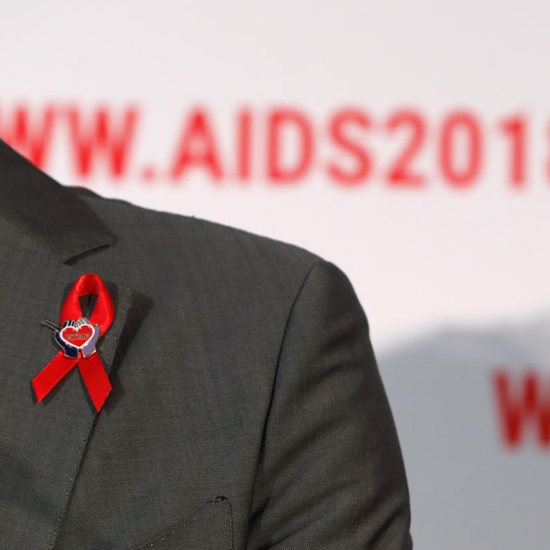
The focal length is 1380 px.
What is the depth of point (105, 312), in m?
0.693
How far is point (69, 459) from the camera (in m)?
0.676
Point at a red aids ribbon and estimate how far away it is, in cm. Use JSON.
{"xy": [81, 341], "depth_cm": 68.2}
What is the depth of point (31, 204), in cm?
73.4
